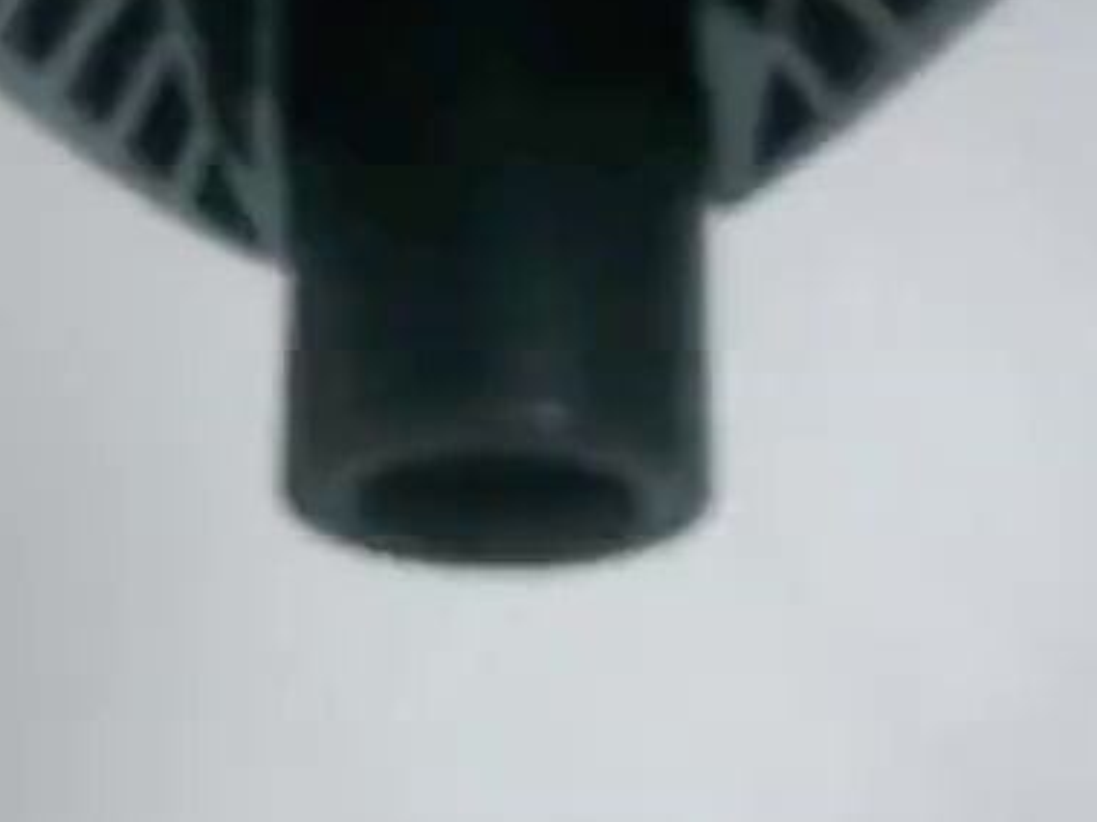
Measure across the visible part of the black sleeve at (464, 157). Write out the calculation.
Real size ≈ 2.5 cm
Edge pixels: (290, 157), (707, 157)
Size in the image = 707 - 290 = 417 px
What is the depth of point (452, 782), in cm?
22.3
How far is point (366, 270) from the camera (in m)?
0.074
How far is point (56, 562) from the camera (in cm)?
21.1
